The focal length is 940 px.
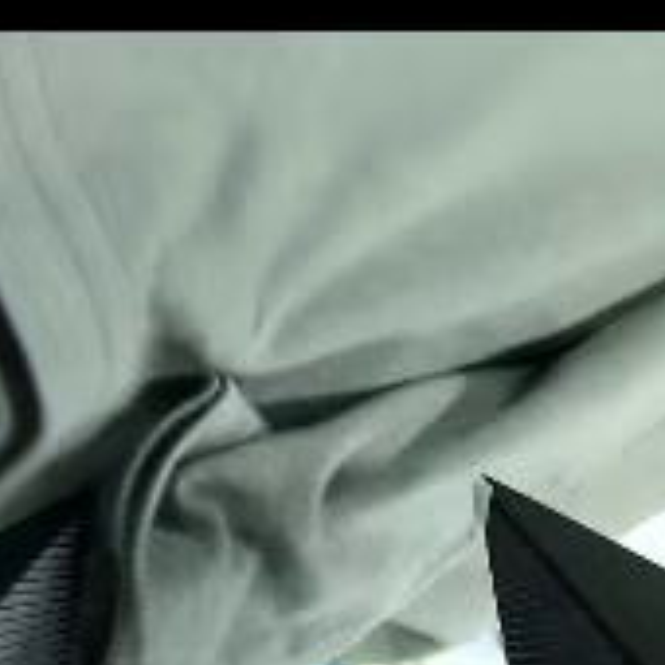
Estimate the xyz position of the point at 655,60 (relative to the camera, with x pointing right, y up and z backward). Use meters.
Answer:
(0.071, 0.060, -0.214)

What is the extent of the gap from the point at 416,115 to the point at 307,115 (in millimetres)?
25

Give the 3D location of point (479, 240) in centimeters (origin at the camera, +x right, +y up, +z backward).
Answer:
(3.1, 2.0, -20.4)

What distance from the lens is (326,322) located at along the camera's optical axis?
0.187 metres

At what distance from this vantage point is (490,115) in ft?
0.641

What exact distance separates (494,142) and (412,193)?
0.023 meters

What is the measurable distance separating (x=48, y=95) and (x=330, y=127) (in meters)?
0.054

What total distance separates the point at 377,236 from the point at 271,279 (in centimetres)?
2.6

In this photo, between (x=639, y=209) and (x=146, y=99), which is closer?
(x=146, y=99)

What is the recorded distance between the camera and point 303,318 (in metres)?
0.184

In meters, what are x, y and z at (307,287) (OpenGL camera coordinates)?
(-0.005, 0.009, -0.182)

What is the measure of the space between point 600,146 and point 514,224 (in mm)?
29

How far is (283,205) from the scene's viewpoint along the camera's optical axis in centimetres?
17.3

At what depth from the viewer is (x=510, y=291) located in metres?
0.210

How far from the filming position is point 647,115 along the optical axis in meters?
0.220

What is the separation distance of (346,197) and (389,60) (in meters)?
0.026

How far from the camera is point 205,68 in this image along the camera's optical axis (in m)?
0.155

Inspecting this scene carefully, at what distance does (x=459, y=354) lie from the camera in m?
0.212

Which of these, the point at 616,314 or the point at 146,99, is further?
the point at 616,314

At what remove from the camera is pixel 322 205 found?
0.587 feet
